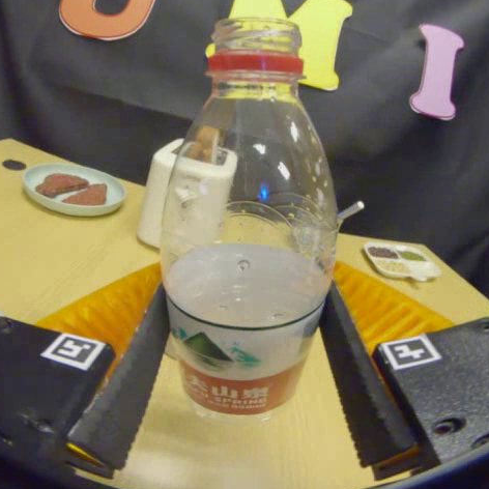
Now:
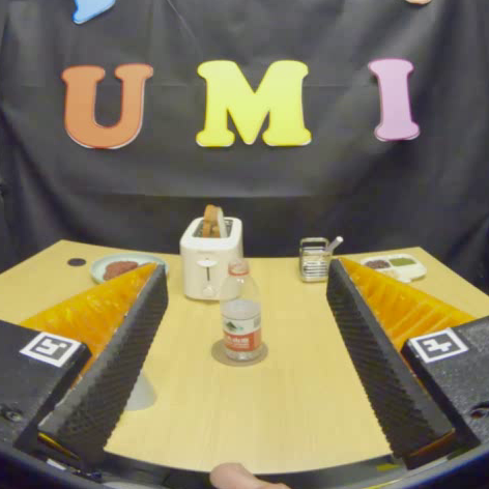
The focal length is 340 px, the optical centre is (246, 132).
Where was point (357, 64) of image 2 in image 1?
[407, 24]
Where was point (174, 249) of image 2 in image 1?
[141, 175]
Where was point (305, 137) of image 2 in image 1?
[331, 82]
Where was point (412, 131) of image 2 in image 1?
[448, 111]
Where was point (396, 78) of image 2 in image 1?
[444, 49]
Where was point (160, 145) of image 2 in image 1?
[160, 48]
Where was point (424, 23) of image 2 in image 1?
[483, 7]
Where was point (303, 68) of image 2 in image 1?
[347, 9]
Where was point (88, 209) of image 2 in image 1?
[53, 107]
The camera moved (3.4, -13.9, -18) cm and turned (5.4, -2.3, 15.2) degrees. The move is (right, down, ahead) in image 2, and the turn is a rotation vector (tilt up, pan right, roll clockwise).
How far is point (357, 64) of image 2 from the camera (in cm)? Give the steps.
In image 1: (407, 24)
Lens distortion: too large to triangulate
Depth by eye ≈ 104.5 cm
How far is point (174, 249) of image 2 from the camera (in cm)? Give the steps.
In image 1: (141, 175)
Lens distortion: too large to triangulate
Depth by eye ≈ 99.2 cm
